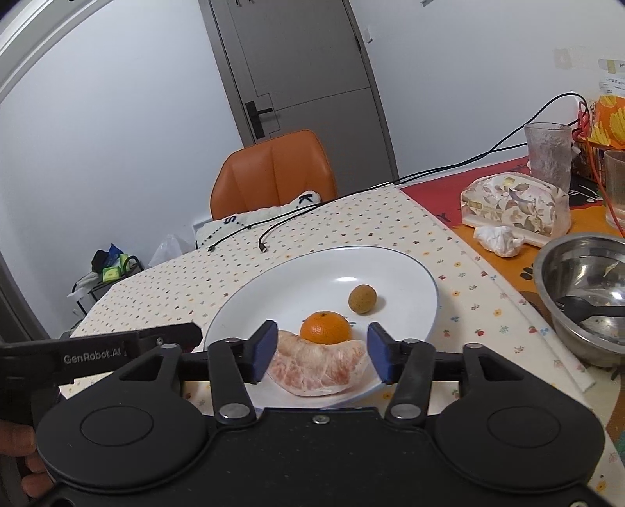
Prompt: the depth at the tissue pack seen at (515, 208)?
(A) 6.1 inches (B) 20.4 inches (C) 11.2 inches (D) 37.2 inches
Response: (C)

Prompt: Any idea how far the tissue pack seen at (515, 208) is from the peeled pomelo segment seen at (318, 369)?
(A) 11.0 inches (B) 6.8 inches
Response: (A)

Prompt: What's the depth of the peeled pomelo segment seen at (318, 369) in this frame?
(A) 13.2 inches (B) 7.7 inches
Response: (B)

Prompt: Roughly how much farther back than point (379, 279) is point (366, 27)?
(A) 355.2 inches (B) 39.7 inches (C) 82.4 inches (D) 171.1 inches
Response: (B)

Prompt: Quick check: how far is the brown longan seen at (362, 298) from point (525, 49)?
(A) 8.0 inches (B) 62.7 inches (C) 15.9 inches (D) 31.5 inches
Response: (D)

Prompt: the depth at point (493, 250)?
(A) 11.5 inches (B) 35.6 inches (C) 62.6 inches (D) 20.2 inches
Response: (A)

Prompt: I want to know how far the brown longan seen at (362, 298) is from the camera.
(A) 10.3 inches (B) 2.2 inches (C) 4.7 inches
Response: (A)

